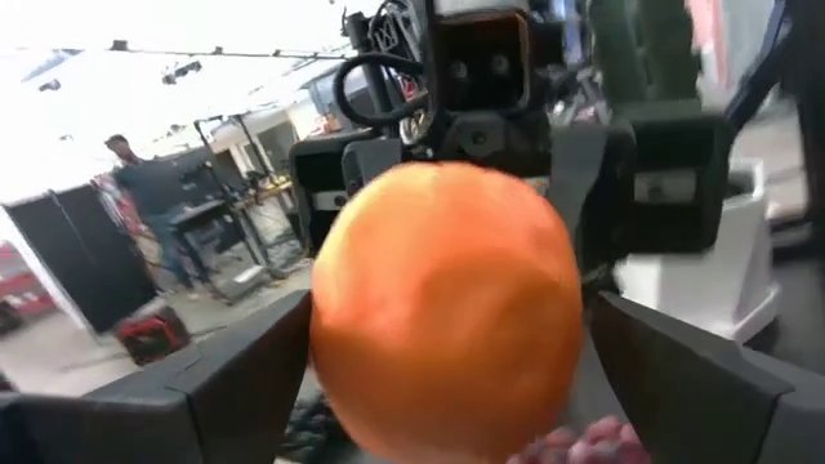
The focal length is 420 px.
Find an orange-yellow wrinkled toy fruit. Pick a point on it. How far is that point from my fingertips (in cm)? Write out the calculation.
Where the fingertips would meet: at (455, 309), depth ~ 11.0 cm
Orange-yellow wrinkled toy fruit: at (447, 291), depth ~ 8.5 cm
Forward = object depth - fingertip depth = 8.5 - 11.0 = -2.5 cm
Right of the fingertips ~ -0.4 cm
Down from the fingertips ~ -0.8 cm
Distance = sqrt(forward**2 + right**2 + down**2) = sqrt((-2.5)**2 + (-0.4)**2 + (-0.8)**2) = 2.7 cm
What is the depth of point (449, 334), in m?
0.09
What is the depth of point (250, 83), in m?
4.65
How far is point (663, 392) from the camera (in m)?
0.08
